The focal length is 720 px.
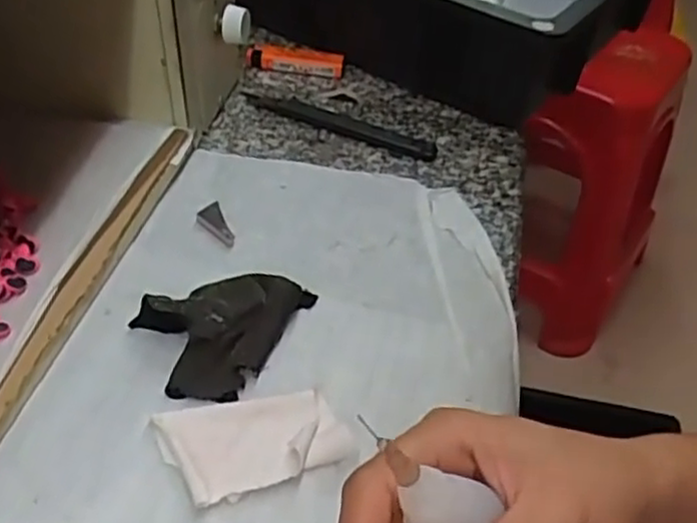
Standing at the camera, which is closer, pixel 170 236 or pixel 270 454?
pixel 270 454

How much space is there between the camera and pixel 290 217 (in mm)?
457

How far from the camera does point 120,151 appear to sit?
44.6cm

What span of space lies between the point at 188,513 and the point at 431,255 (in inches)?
8.10

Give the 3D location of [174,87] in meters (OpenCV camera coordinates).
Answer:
(-0.111, -0.111, 0.464)

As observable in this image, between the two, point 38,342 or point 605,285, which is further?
point 605,285

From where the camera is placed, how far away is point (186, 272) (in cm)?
41.2

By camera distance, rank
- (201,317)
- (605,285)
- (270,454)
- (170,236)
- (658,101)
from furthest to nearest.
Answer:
1. (605,285)
2. (658,101)
3. (170,236)
4. (201,317)
5. (270,454)

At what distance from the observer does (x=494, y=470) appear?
22.2 cm

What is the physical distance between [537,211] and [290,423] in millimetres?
1627

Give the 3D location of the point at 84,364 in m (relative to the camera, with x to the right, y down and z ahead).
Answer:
(-0.134, 0.052, 0.369)

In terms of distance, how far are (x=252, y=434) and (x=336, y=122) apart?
27.3 centimetres

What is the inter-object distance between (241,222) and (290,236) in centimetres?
3.2

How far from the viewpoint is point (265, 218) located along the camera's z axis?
454 mm

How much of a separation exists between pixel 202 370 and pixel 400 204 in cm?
18.3

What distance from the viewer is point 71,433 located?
1.081 feet

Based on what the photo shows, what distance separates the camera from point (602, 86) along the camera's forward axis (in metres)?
1.157

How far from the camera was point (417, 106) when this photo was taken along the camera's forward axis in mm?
580

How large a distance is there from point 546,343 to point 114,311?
118.2 cm

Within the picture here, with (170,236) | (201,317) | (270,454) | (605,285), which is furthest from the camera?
(605,285)

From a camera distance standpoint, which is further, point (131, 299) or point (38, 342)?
point (131, 299)

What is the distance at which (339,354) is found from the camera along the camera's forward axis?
0.375 m

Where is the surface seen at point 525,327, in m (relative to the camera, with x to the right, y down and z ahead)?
(0.347, 0.129, 1.424)
